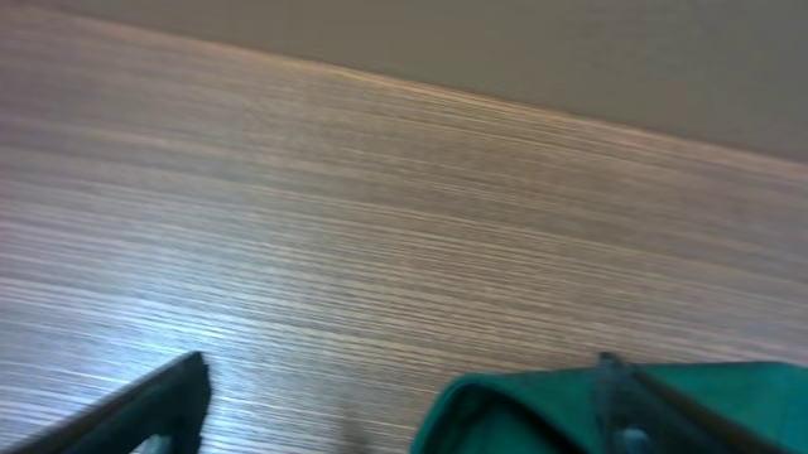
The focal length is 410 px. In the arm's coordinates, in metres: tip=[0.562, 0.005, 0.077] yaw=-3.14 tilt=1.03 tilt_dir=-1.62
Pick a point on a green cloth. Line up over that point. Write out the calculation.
Green cloth: pixel (503, 414)
Spot straight below the gripper: (382, 423)
Error right in the image ~ 0.051 m
Error up in the image ~ 0.004 m
Image right, in the arm's axes = (cos(yaw), sin(yaw)) = (cos(-3.14), sin(-3.14)) = (-1.000, -0.002)
Image up, in the arm's axes = (-sin(yaw), cos(yaw)) = (0.002, -1.000)
Move = error right * image right + error up * image up = 0.051 * (-1.000, -0.002) + 0.004 * (0.002, -1.000) = (-0.051, -0.004) m
Goal = tip + move = (0.562, 0.005) + (-0.051, -0.004) = (0.511, 0.001) m
Length of the move = sqrt((-0.051)**2 + (-0.004)**2) = 0.051 m
Lined up before moving (within 0.02 m)? 0.051 >= 0.02, so no
